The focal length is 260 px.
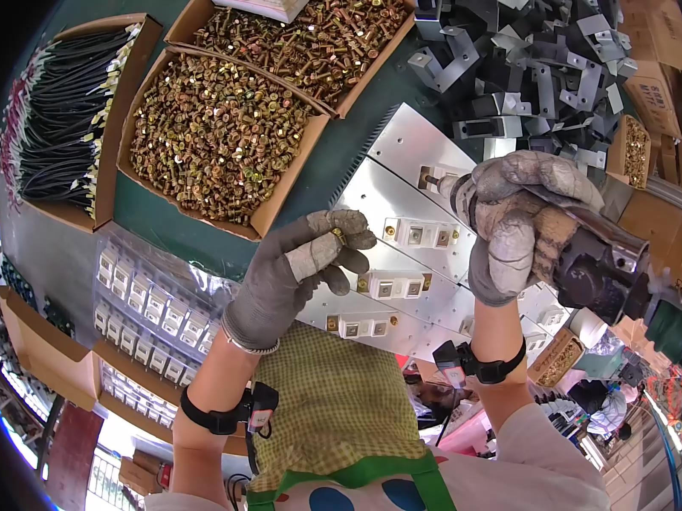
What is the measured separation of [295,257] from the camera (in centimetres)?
18.4

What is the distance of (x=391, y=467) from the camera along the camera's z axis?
177mm

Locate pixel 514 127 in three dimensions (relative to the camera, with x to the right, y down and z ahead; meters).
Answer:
(0.187, -0.144, 0.218)

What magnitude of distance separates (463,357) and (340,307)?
16.6 cm

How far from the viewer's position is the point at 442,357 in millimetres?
274

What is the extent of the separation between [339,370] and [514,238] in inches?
16.91

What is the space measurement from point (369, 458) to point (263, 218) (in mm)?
258

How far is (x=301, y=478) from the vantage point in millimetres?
173

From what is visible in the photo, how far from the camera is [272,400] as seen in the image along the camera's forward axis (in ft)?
0.858

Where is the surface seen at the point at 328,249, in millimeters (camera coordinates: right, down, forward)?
(-9, -5, 190)

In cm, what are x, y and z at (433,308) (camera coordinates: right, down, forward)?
(12.4, 7.2, 33.3)

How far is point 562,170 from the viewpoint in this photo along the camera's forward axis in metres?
0.084

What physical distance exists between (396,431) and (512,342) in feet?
0.881

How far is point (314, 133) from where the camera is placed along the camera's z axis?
22.2 cm

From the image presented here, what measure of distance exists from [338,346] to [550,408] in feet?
2.505

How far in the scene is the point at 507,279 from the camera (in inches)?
4.24

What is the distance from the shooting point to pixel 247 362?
218 millimetres
